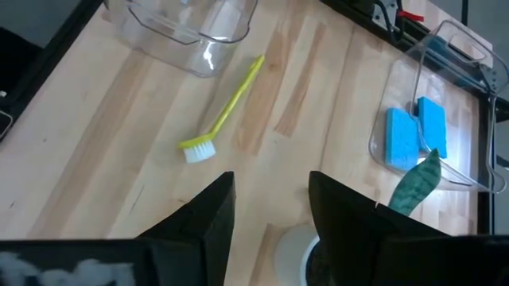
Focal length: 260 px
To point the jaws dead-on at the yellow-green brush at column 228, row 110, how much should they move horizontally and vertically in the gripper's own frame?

left 4.4 centimeters, then down 3.1 centimeters

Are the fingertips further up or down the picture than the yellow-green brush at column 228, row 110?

down

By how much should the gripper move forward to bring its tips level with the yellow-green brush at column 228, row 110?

25.1 centimeters

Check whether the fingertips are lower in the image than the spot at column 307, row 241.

no

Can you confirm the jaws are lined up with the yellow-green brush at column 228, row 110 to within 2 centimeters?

no

